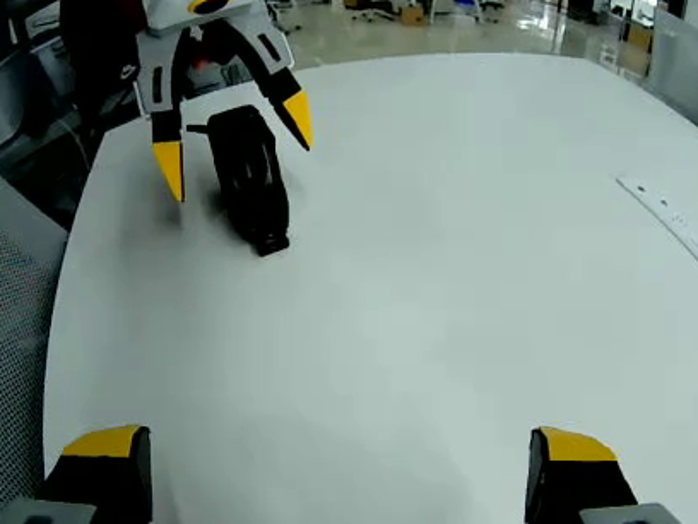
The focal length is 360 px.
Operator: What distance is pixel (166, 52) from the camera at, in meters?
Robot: 0.199 m
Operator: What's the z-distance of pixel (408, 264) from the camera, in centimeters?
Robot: 24.0 cm
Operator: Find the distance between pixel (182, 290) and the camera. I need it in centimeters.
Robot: 23.6 cm
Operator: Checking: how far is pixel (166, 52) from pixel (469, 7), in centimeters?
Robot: 484.5 cm
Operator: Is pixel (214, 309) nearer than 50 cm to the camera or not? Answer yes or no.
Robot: yes
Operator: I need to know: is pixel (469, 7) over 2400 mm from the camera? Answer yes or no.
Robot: yes
